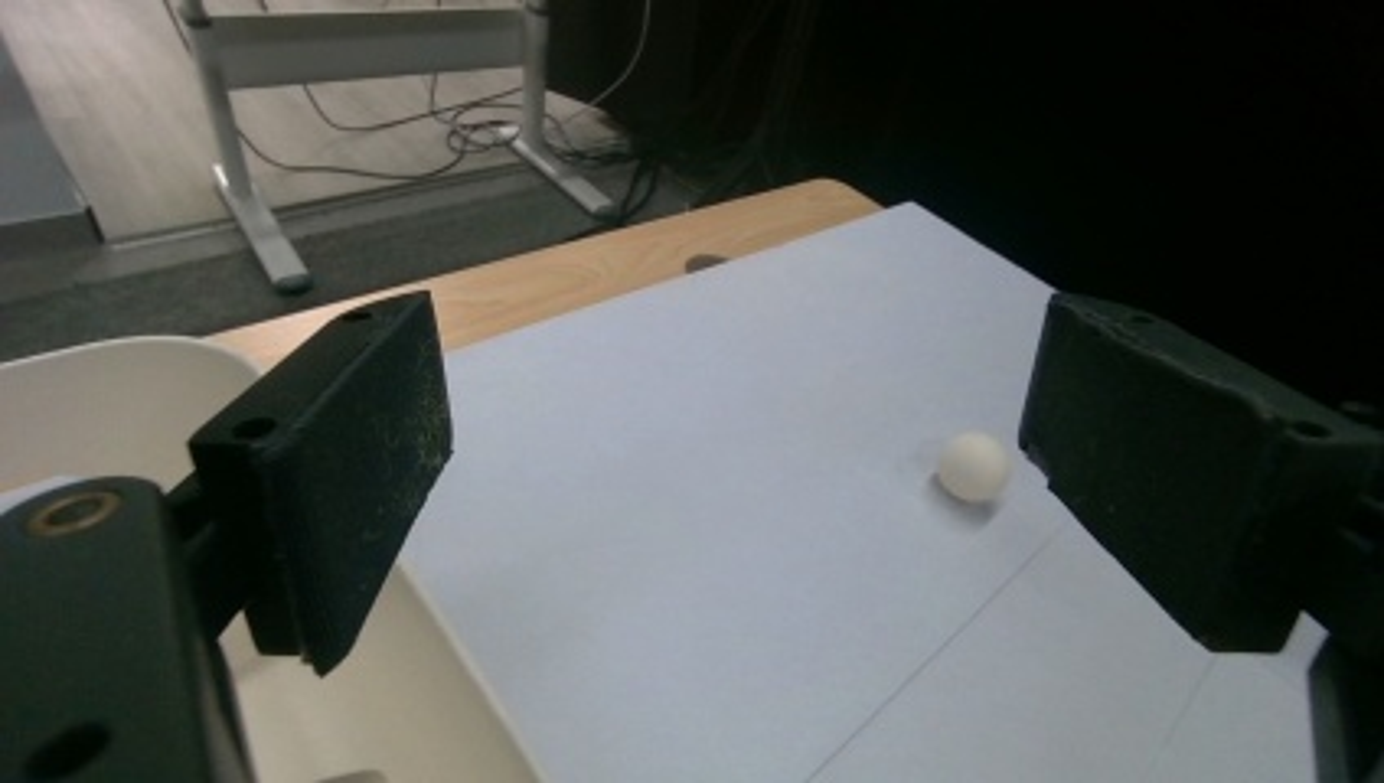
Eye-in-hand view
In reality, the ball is 4 centimeters wide.
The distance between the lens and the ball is 39 centimeters.
